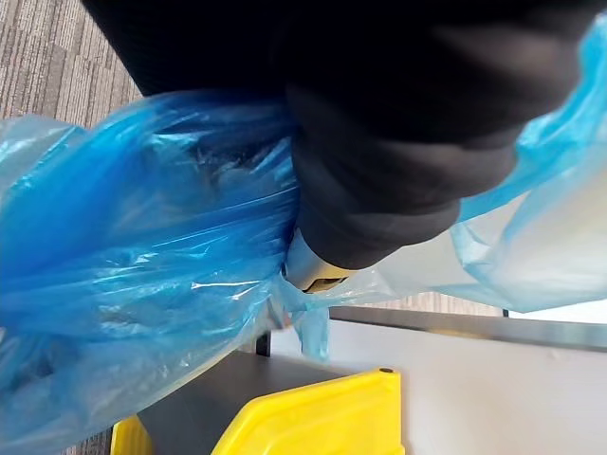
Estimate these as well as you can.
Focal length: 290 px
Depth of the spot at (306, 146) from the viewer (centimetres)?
It's roughly 7.3 cm from the lens.
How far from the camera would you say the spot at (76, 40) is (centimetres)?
I'd estimate 67.5 cm.
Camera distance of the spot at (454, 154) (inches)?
The camera is 2.6 in from the spot at (454, 154).
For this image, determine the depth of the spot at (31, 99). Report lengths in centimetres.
That's 61.4 cm.
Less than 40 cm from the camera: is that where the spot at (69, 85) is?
no
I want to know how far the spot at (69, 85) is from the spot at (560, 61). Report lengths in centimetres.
Straight line: 91.6 cm.
